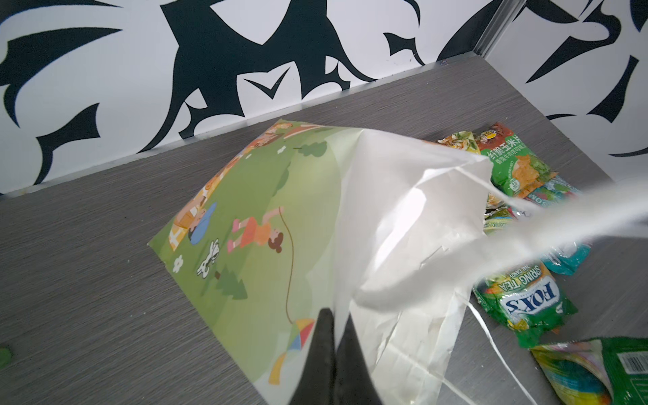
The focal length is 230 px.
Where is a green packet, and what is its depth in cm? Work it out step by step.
Location: (520, 297)
Opposite edges: (497, 320), (554, 279)
Size in pixels = sqrt((554 - 497)**2 + (320 - 279)**2) = 70 px
Actual size ~ 10.1 cm
Distance = focal length * actual size / size in pixels = 230 * 10.1 / 70 = 33.2 cm
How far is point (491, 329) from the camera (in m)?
0.314
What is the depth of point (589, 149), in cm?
51.7
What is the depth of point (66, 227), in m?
0.320
